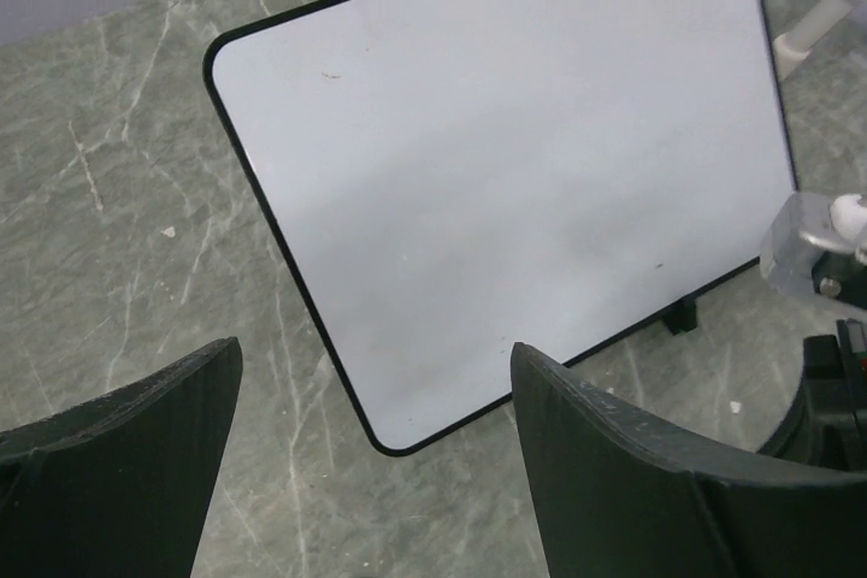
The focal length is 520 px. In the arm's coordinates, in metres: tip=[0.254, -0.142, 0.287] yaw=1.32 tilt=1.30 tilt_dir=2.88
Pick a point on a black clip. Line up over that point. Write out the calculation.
Black clip: pixel (679, 316)
Where the gripper would land: (364, 456)
Gap right in the image ≈ 0.256 m
Gap up in the image ≈ 0.114 m
Image right, in the arm's axes = (cos(yaw), sin(yaw)) = (cos(1.32), sin(1.32)) = (0.248, 0.969)
Image up, in the arm's axes = (-sin(yaw), cos(yaw)) = (-0.969, 0.248)
Move = gap right · image right + gap up · image up = 0.256 · (0.248, 0.969) + 0.114 · (-0.969, 0.248) = (-0.047, 0.276) m
New position = tip + move = (0.254, -0.142) + (-0.047, 0.276) = (0.207, 0.134) m
Length of the move = √((-0.047)² + 0.276²) = 0.280 m
Already lined up (within 0.02 m)? 0.280 ≥ 0.02, so no
